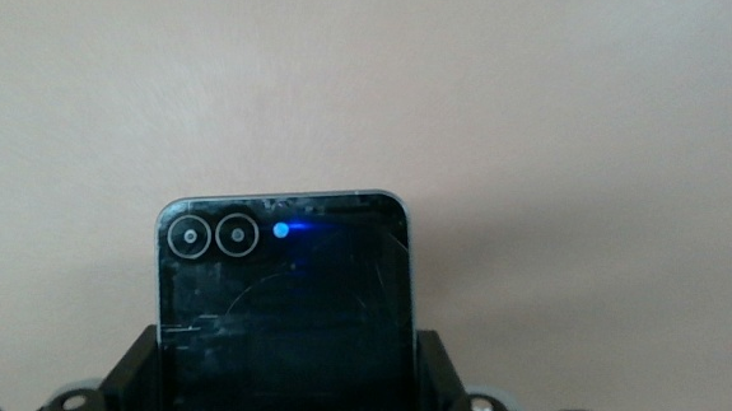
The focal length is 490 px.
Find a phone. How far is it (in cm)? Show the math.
Pixel: (288, 339)
Endpoints: (158, 337), (414, 330)
Apparent size = sqrt((414 - 158)^2 + (337 - 330)^2) = 256 px
Actual size: about 7.4 cm
Depth = focal length * actual size / apparent size = 490 * 7.4 / 256 = 14.2 cm
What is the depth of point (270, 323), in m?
0.142
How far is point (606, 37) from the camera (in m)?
0.237
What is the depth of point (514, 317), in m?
0.235
